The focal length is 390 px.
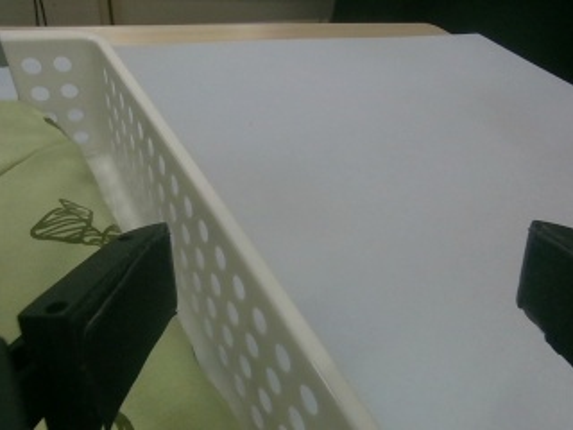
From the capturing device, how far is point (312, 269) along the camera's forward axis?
22.6 centimetres

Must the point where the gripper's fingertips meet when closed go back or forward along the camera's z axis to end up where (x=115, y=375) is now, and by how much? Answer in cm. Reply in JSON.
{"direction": "back", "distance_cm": 4.5}

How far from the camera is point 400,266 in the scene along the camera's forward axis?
239 mm

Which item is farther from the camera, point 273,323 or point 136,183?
point 136,183

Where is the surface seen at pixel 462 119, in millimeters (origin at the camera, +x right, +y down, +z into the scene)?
(187, -101, 401)

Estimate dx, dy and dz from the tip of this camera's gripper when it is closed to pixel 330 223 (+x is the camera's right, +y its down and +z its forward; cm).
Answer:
(1.3, -0.2, 14.3)

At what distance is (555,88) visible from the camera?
1.715ft

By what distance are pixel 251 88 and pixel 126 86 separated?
7.37 inches

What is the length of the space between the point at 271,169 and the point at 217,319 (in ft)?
0.49

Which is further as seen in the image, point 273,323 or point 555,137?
point 555,137

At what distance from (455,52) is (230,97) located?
376 mm

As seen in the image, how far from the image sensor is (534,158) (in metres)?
0.37

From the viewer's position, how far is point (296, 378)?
11.3 centimetres

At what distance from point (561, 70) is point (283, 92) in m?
0.75

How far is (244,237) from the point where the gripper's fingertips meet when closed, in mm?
35

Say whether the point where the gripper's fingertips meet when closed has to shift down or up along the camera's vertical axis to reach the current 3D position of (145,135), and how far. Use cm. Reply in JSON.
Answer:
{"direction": "up", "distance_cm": 4.4}

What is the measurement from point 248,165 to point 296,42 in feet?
0.81

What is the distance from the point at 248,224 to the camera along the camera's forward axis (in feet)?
0.80

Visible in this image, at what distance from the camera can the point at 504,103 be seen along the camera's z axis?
45.2cm

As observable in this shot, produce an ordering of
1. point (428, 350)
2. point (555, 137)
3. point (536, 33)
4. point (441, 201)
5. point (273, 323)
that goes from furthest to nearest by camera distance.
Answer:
1. point (536, 33)
2. point (555, 137)
3. point (441, 201)
4. point (428, 350)
5. point (273, 323)

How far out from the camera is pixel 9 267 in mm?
143

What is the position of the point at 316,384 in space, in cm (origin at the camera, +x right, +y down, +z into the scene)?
(0.8, 4.6, 10.5)

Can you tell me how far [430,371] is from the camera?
0.19 m

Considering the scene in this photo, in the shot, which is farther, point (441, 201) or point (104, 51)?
point (441, 201)

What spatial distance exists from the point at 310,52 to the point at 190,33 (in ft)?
0.49

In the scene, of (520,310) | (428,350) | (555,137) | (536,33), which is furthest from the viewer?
(536,33)

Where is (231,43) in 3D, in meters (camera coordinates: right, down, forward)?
(-0.058, -0.184, 0.422)
